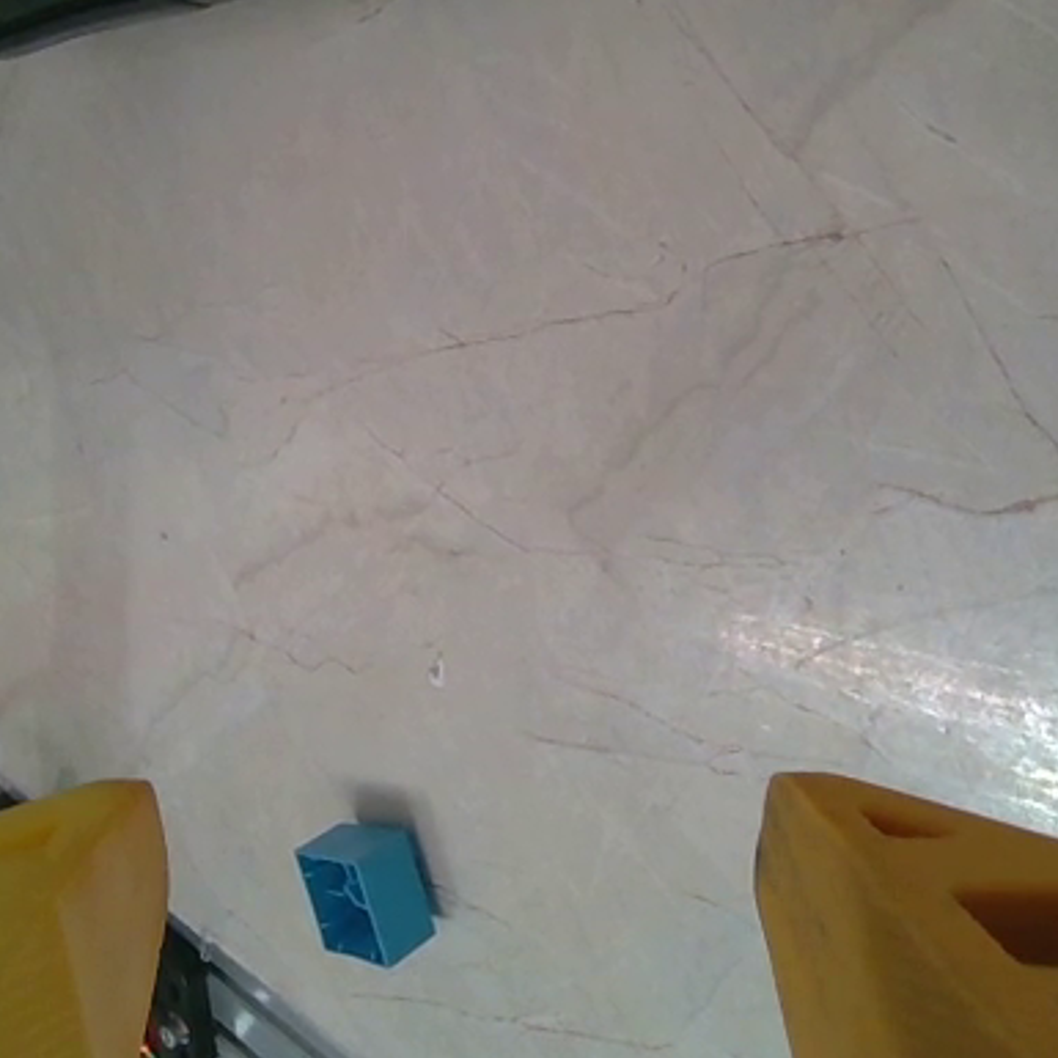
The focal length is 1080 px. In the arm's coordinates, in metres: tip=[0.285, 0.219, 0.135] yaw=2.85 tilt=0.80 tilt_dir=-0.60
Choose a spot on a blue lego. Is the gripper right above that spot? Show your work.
Blue lego: pixel (364, 880)
Spot straight below the gripper: (978, 505)
Offset right in the picture ≈ -0.143 m
Offset up in the picture ≈ -0.136 m
Picture right, in the arm's axes = (cos(yaw), sin(yaw)) = (cos(2.85), sin(2.85)) = (-0.958, 0.287)
Picture up, in the arm's axes = (-sin(yaw), cos(yaw)) = (-0.287, -0.958)
Move = offset right · picture right + offset up · picture up = -0.143 · (-0.958, 0.287) + (-0.136) · (-0.287, -0.958) = (0.176, 0.089) m
Goal = tip + move = (0.285, 0.219) + (0.176, 0.089) = (0.461, 0.308) m
Distance to move = √(0.176² + 0.089²) = 0.197 m
Lined up (within 0.02 m)? 0.197 ≥ 0.02, so no
